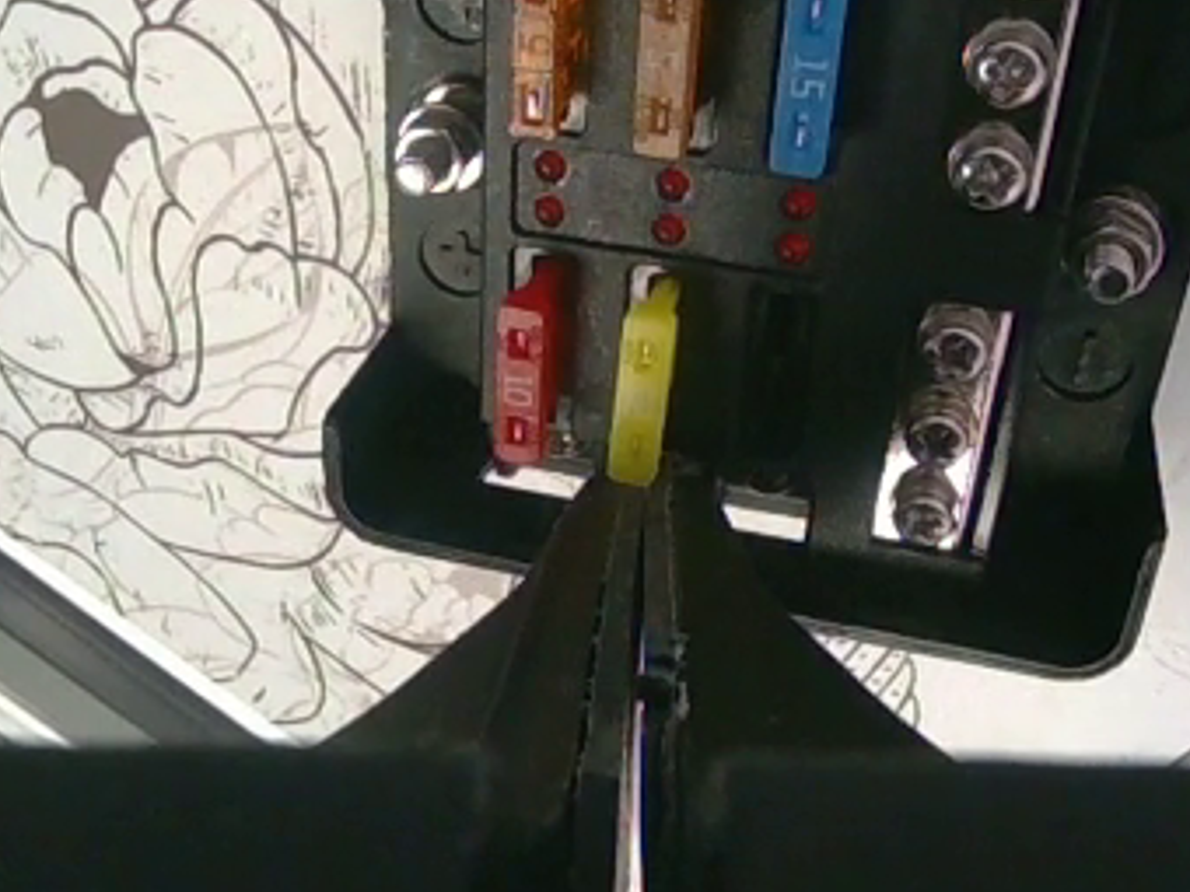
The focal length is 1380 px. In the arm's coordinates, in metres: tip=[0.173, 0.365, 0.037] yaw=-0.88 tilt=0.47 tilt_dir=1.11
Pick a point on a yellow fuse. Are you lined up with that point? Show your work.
Yellow fuse: pixel (642, 386)
Going straight down, the gripper lands at: (664, 376)
Offset right in the picture ≈ 0.005 m
Offset up in the picture ≈ 0.018 m
Picture right, in the arm's axes = (cos(yaw), sin(yaw)) = (cos(-0.88), sin(-0.88)) = (0.637, -0.771)
Picture up, in the arm's axes = (-sin(yaw), cos(yaw)) = (0.771, 0.637)
Move = offset right × picture right + offset up × picture up = 0.005 × (0.637, -0.771) + 0.018 × (0.771, 0.637) = (0.017, 0.008) m
New position = tip + move = (0.173, 0.365) + (0.017, 0.008) = (0.190, 0.373) m
Distance to move = √(0.017² + 0.008²) = 0.019 m
Lined up (within 0.02 m)? 0.019 < 0.02, so yes
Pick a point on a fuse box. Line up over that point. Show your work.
Fuse box: pixel (806, 246)
Going straight down, the gripper lands at: (664, 376)
Offset right in the picture ≈ 0.020 m
Offset up in the picture ≈ 0.032 m
Picture right, in the arm's axes = (cos(yaw), sin(yaw)) = (cos(-0.88), sin(-0.88)) = (0.637, -0.771)
Picture up, in the arm's axes = (-sin(yaw), cos(yaw)) = (0.771, 0.637)
Move = offset right × picture right + offset up × picture up = 0.020 × (0.637, -0.771) + 0.032 × (0.771, 0.637) = (0.037, 0.005) m
New position = tip + move = (0.173, 0.365) + (0.037, 0.005) = (0.210, 0.370) m
Distance to move = √(0.037² + 0.005²) = 0.037 m
Lined up before the move (within 0.02 m)? 0.037 ≥ 0.02, so no
